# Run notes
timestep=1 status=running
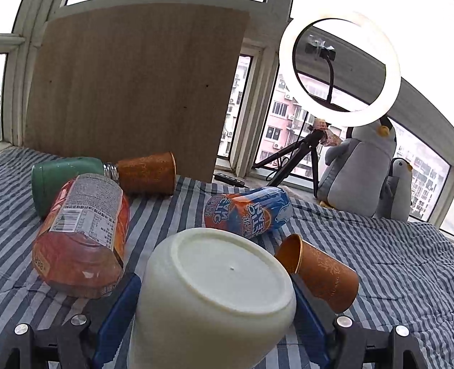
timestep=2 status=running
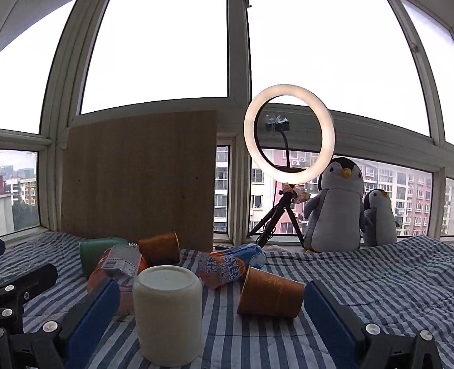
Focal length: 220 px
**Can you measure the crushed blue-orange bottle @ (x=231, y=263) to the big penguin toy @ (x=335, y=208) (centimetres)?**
38.4

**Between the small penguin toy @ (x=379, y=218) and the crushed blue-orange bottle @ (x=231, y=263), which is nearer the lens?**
crushed blue-orange bottle

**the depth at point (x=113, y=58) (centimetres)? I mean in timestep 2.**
71.3

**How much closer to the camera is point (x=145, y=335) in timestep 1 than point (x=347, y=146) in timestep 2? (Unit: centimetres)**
56.5

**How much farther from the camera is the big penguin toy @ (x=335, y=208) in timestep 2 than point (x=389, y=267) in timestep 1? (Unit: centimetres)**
27.7

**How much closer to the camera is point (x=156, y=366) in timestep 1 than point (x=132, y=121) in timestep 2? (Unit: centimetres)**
57.3

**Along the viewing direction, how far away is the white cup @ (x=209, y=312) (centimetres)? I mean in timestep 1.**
6.6

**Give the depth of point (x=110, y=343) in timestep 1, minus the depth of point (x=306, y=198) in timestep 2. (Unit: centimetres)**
-53.7

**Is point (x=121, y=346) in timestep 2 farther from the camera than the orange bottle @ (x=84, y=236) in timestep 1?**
Yes

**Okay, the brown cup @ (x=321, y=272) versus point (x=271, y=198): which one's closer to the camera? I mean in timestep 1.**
brown cup @ (x=321, y=272)

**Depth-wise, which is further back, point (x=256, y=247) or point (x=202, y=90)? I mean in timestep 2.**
point (x=202, y=90)

